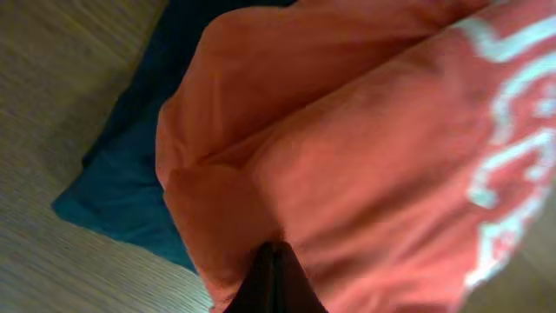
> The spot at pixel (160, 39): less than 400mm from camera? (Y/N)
Y
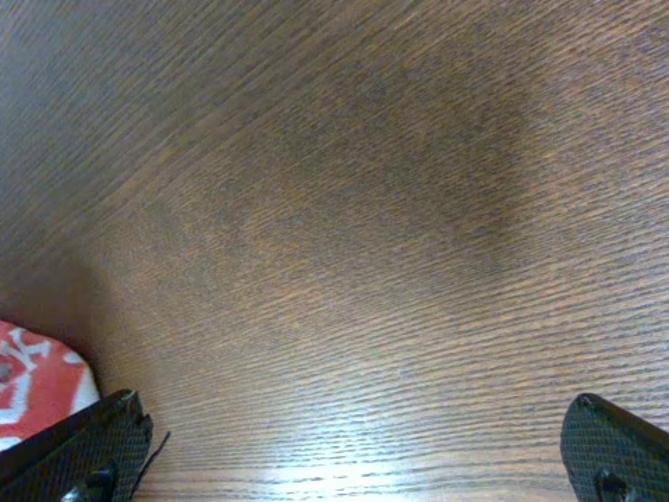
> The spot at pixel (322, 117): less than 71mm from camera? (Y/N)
N
